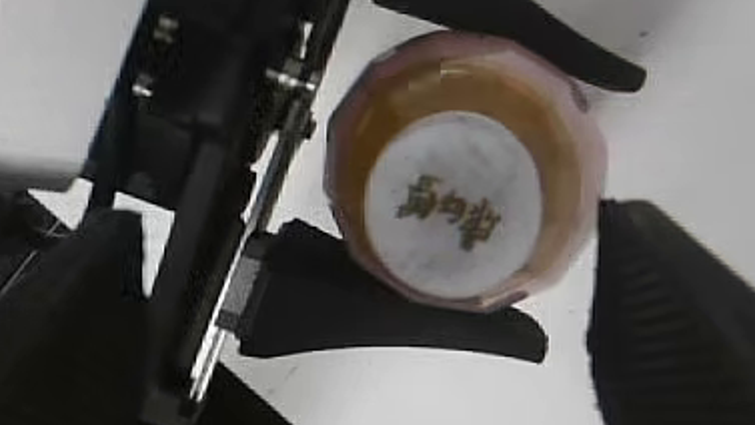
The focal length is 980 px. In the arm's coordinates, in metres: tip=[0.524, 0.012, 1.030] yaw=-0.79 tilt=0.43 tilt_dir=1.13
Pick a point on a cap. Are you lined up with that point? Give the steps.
Cap: pixel (455, 195)
Where the gripper would land: (405, 222)
Offset right in the image ~ 0.008 m
Offset up in the image ~ 0.005 m
Image right, in the arm's axes = (cos(yaw), sin(yaw)) = (cos(-0.79), sin(-0.79)) = (0.704, -0.710)
Image up, in the arm's axes = (-sin(yaw), cos(yaw)) = (0.710, 0.704)
Move = offset right * image right + offset up * image up = 0.008 * (0.704, -0.710) + 0.005 * (0.710, 0.704) = (0.009, -0.002) m
Goal = tip + move = (0.524, 0.012) + (0.009, -0.002) = (0.533, 0.010) m
Length of the move = sqrt(0.009**2 + (-0.002)**2) = 0.009 m
Lined up (within 0.02 m)? 0.009 < 0.02, so yes
